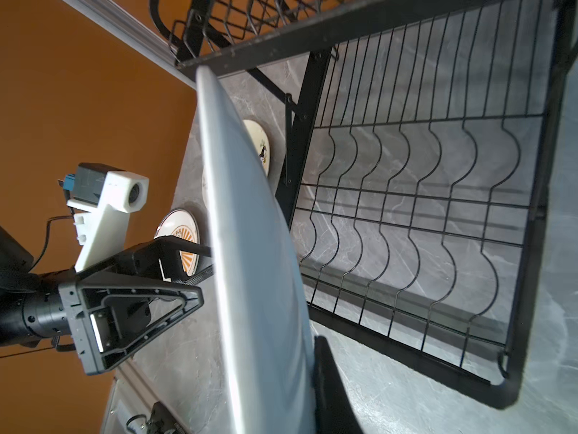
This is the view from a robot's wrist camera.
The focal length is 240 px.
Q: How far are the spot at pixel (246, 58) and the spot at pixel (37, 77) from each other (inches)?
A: Around 23.3 inches.
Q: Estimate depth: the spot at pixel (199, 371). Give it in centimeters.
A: Approximately 49.7 centimeters.
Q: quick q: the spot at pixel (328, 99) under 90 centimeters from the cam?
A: yes
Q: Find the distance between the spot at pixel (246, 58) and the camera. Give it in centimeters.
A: Looks like 16.8 centimeters.
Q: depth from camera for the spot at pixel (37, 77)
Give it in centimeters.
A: 49.9 centimeters from the camera.
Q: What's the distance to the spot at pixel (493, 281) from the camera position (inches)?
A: The depth is 9.8 inches.
